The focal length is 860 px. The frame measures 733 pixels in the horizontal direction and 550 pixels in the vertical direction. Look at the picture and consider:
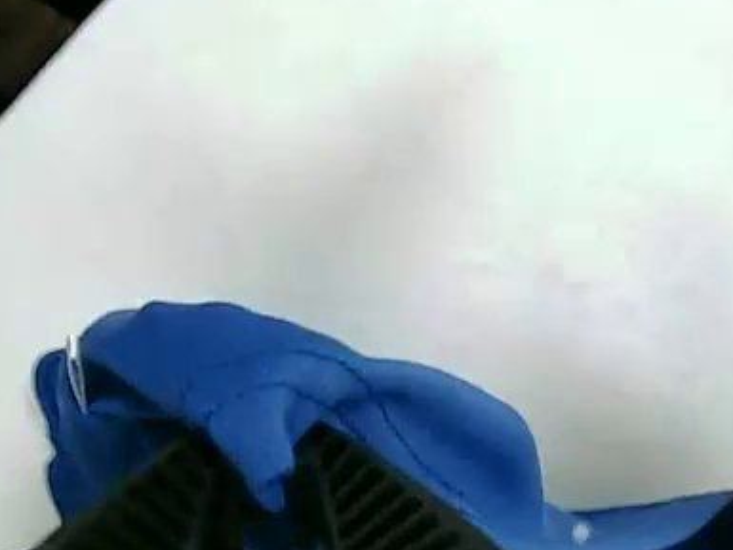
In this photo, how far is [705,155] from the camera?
0.35 m

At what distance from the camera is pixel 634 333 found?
0.33 meters

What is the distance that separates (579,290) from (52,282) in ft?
0.74

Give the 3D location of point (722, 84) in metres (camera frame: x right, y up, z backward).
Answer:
(0.138, 0.074, -0.353)

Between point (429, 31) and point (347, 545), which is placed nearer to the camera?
point (347, 545)

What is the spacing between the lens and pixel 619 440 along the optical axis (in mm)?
322

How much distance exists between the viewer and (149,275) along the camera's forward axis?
373 millimetres

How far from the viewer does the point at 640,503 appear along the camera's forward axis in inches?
12.42

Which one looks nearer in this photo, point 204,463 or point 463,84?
point 204,463

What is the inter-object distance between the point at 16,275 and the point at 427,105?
19.9cm

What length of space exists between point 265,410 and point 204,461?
1.5 centimetres

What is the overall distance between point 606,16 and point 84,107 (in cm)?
23.4

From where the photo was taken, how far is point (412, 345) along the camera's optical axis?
1.132ft

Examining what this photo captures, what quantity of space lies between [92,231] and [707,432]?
26.4 cm

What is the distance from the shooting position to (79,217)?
387 millimetres

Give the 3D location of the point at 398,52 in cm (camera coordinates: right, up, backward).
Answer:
(1.4, 9.6, -38.1)

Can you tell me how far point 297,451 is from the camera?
0.13 metres

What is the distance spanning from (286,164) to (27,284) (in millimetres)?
130

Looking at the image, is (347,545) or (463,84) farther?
(463,84)

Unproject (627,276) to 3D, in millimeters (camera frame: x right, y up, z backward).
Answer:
(98, -1, -338)

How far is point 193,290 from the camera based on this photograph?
36.8 centimetres
